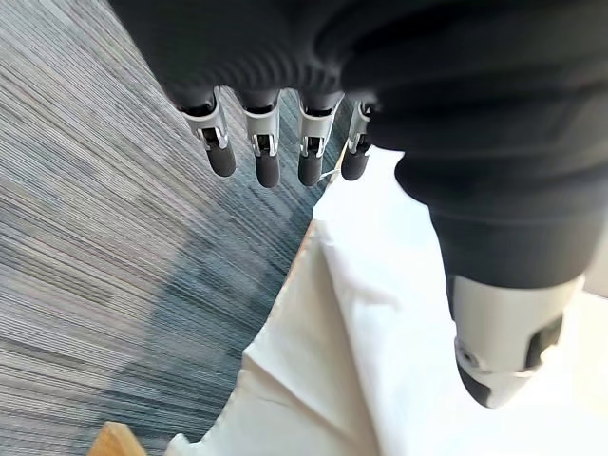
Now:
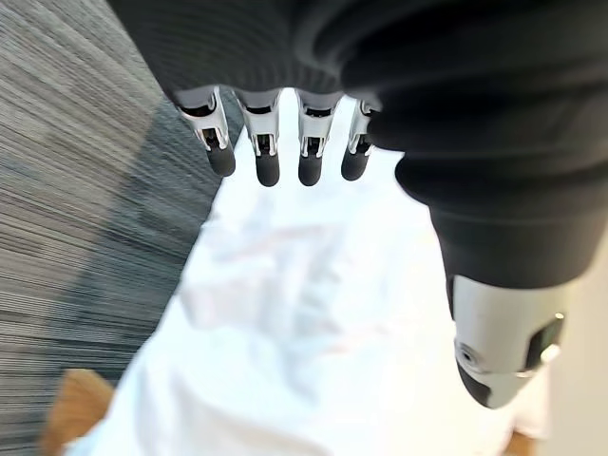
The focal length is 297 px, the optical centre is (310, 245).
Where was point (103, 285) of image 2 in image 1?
[154, 337]
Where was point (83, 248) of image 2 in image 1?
[145, 300]
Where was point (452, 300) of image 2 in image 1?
on the gripper
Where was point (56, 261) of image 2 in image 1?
[119, 311]
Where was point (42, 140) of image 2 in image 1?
[133, 200]
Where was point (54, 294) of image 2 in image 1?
[111, 342]
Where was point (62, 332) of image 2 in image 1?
[108, 381]
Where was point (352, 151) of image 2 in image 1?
on the gripper
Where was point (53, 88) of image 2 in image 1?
[151, 158]
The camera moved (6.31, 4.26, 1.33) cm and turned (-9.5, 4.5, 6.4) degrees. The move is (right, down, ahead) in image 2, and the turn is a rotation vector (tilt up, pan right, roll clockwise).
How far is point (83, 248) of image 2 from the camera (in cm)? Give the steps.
Same point in image 1: (145, 300)
Lens distortion: small
Without the rotation = (145, 300) rotated by (9.5, -4.5, -6.4) degrees = (122, 271)
Disparity in x = 122 - 83 = 39 px
Pixels from centre = 122 - 310 = -188 px
Depth = (focal length · move right - pixels from centre · move ahead) / disparity = (297 · 6.31 - (-188) · 1.33) / 39 = (1874.07 - (-250.04)) / 39 = 2124.11 / 39 = 54.5 cm
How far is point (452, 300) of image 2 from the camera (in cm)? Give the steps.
Same point in image 1: it moves with the camera, so can't triangulate
Depth ≈ 8.8 cm
